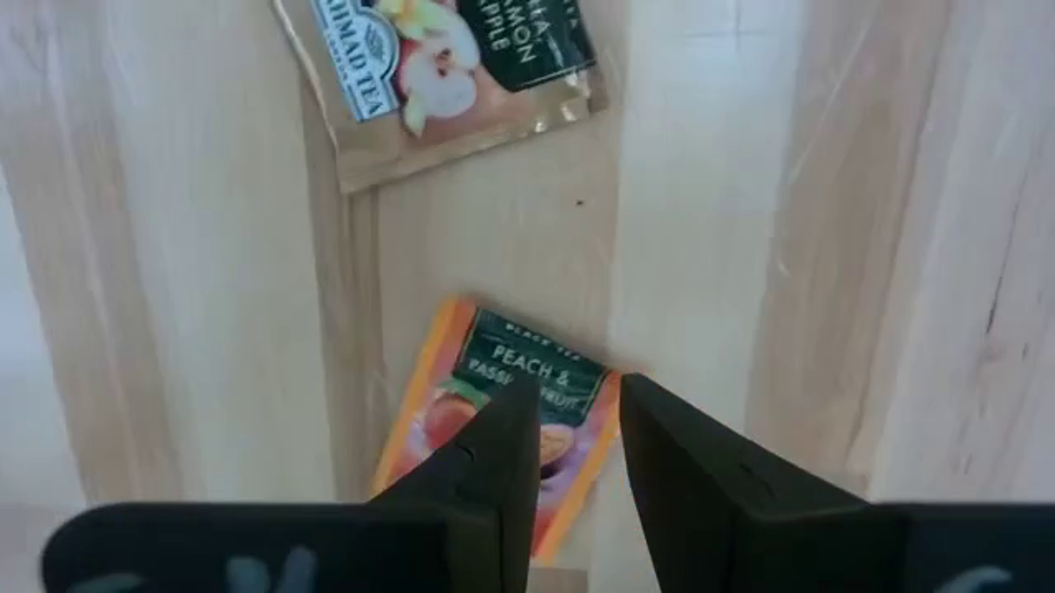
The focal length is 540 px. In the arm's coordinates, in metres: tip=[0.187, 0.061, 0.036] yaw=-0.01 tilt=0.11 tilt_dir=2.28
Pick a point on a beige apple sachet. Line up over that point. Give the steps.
Beige apple sachet: at (447, 68)
Where the gripper would land: (579, 316)
Gap right in the picture ~ -0.036 m
Gap up in the picture ~ 0.068 m
Picture right, in the arm's axes = (cos(yaw), sin(yaw)) = (cos(-0.01), sin(-0.01)) = (1.000, -0.010)
Picture up, in the arm's axes = (-sin(yaw), cos(yaw)) = (0.010, 1.000)
Move = gap right * picture right + gap up * picture up = -0.036 * (1.000, -0.010) + 0.068 * (0.010, 1.000) = (-0.035, 0.068) m
Target = tip + move = (0.187, 0.061) + (-0.035, 0.068) = (0.152, 0.129) m
Distance to move = sqrt((-0.035)**2 + 0.068**2) = 0.076 m
Already lined up (within 0.02 m)? 0.076 >= 0.02, so no
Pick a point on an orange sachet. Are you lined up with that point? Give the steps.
Orange sachet: at (567, 389)
Where the gripper would land: (579, 316)
Gap right in the picture ~ -0.004 m
Gap up in the picture ~ -0.022 m
Picture right, in the arm's axes = (cos(yaw), sin(yaw)) = (cos(-0.01), sin(-0.01)) = (1.000, -0.010)
Picture up, in the arm's axes = (-sin(yaw), cos(yaw)) = (0.010, 1.000)
Move = gap right * picture right + gap up * picture up = -0.004 * (1.000, -0.010) + (-0.022) * (0.010, 1.000) = (-0.004, -0.022) m
Target = tip + move = (0.187, 0.061) + (-0.004, -0.022) = (0.183, 0.039) m
Distance to move = sqrt((-0.004)**2 + (-0.022)**2) = 0.022 m
Lined up (within 0.02 m)? 0.022 >= 0.02, so no
